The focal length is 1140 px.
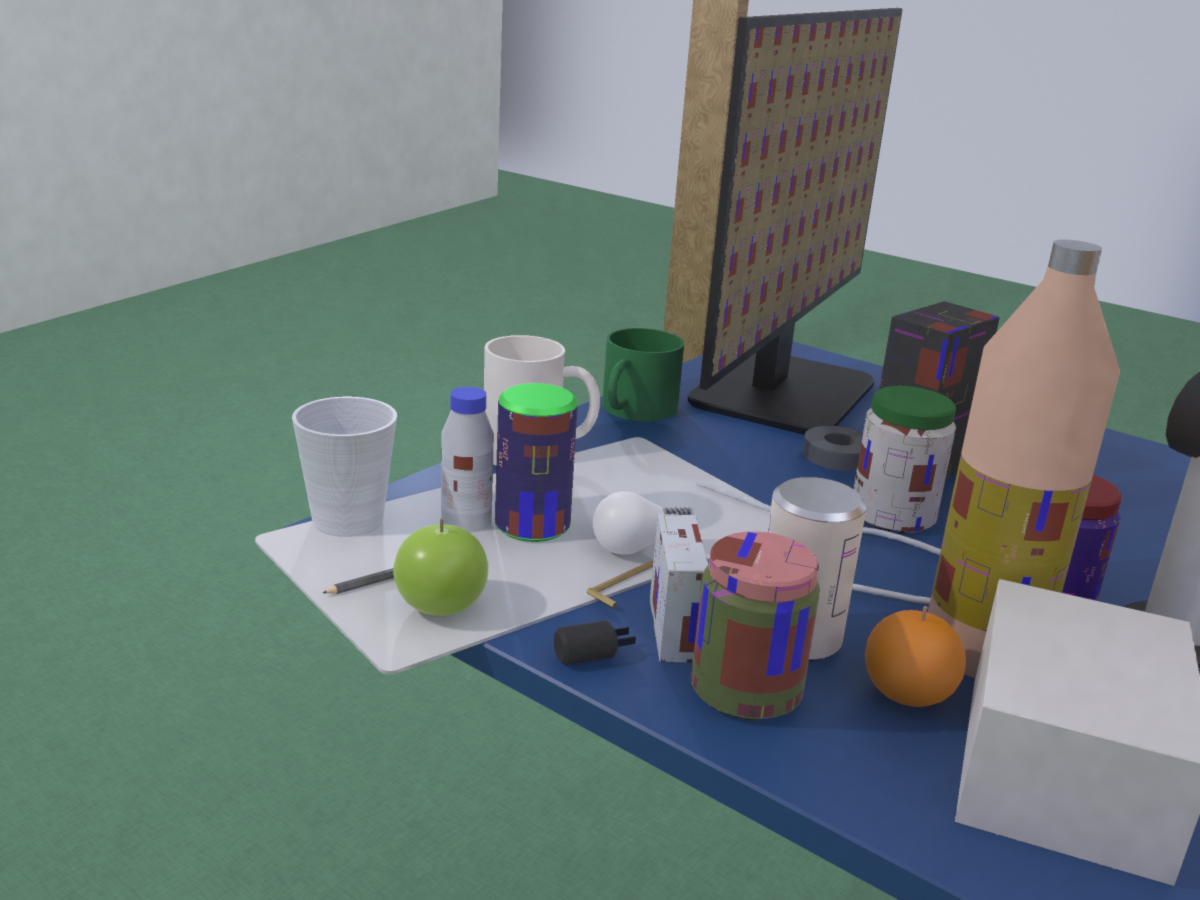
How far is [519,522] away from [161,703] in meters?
1.341

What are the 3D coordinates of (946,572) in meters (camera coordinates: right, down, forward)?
(0.252, 0.089, 0.826)

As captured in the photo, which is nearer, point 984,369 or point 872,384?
point 984,369

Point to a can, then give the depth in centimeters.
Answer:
(535,461), 93.0 centimeters

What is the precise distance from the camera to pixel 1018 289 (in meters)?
5.041

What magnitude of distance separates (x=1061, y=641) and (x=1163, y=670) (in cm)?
6.0

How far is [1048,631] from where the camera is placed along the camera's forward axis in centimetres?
72.8

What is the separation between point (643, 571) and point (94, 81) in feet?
11.781

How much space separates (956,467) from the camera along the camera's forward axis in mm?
1152

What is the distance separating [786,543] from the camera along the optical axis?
2.519 feet

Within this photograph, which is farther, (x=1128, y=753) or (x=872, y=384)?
(x=872, y=384)

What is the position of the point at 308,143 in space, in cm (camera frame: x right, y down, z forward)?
(-122.3, -128.6, 476.6)

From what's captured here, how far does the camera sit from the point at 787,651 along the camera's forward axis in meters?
0.739

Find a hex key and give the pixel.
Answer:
(614, 581)

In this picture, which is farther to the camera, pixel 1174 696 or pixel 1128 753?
pixel 1174 696

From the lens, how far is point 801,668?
0.756 m

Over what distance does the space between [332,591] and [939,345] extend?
588 mm

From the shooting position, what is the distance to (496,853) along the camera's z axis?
1.742m

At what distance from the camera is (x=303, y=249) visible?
192.63 inches
